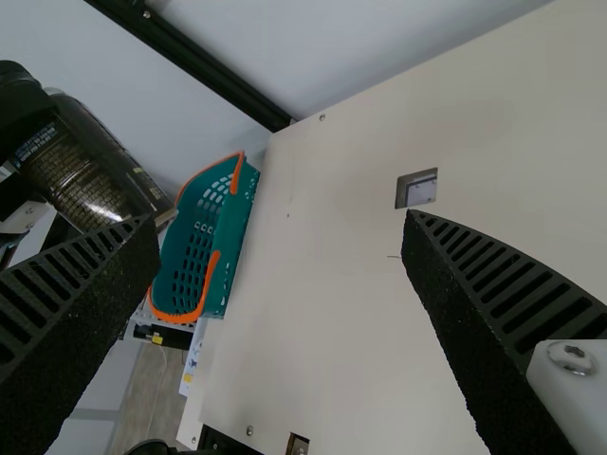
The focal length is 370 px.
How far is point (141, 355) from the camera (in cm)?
272.2
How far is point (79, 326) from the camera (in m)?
0.077
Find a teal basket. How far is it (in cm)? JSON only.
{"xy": [195, 228], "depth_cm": 96.1}
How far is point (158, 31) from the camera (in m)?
0.650
